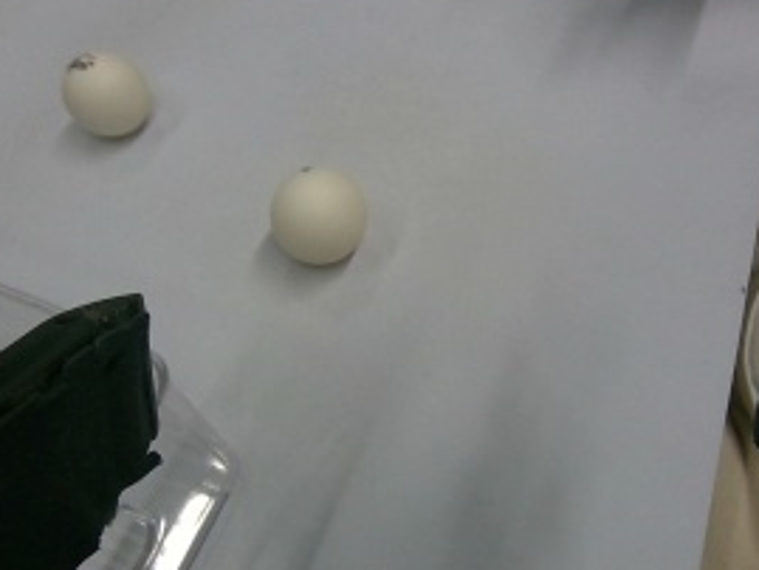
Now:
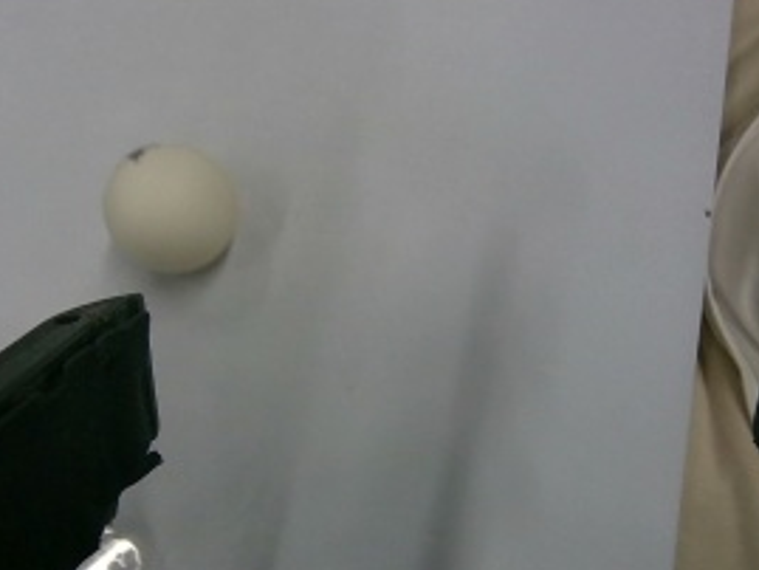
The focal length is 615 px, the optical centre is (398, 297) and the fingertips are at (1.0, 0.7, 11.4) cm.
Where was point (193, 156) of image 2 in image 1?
[344, 179]
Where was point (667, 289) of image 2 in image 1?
[704, 340]
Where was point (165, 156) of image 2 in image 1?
[324, 174]
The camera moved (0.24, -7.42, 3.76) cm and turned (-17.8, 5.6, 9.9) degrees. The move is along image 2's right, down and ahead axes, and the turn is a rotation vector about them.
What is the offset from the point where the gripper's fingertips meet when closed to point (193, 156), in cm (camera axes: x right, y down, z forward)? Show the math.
Match in image 1: (344, 179)
Lens distortion: small
Corrected for the turn = (344, 179) rotated by (17.8, -5.6, -9.9) degrees = (232, -23)
Shift in y = -23 − 156 = -179 px
Pixels from centre = -23 − 297 = -320 px
Depth = (focal length × move down − pixels from centre × move ahead) ÷ shift = (615 × (-7.42) − (-320) × 3.76) ÷ (-179) = (-4563.3 − (-1203.2)) ÷ (-179) = -3360.1 ÷ (-179) = 18.8 cm
Right of the camera = (x − centre x) × depth ÷ focal length = (193 − 398) × 18.8 ÷ 615 = -6.3 cm
Down from the camera = (y − centre y) × depth ÷ focal length = (156 − 297) × 18.8 ÷ 615 = -4.3 cm
From the fingertips = (right, down, depth) − fingertips = (-6.3, -4.3, 18.8) − (1.0, 0.7, 11.4) = (-7.3, -5.0, 7.4) cm
Would closing now pinch that exact spot? no
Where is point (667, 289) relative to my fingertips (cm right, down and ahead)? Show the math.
Match in image 1: (704, 340)
Lens distortion: small
Corrected for the turn = (704, 340) rotated by (17.8, -5.6, -9.9) degrees = (629, 100)
Shift in y = 100 − 289 = -189 px
Pixels from centre = 100 − 297 = -197 px
Depth = (focal length × move down − pixels from centre × move ahead) ÷ shift = (615 × (-7.42) − (-197) × 3.76) ÷ (-189) = (-4563.3 − (-740.72)) ÷ (-189) = -3822.58 ÷ (-189) = 20.2 cm
Right of the camera = (x − centre x) × depth ÷ focal length = (667 − 398) × 20.2 ÷ 615 = 8.8 cm
Down from the camera = (y − centre y) × depth ÷ focal length = (289 − 297) × 20.2 ÷ 615 = -0.3 cm
From the fingertips = (right, down, depth) − fingertips = (8.8, -0.3, 20.2) − (1.0, 0.7, 11.4) = (7.8, -1.0, 8.8) cm
Would closing now pinch that exact spot? no
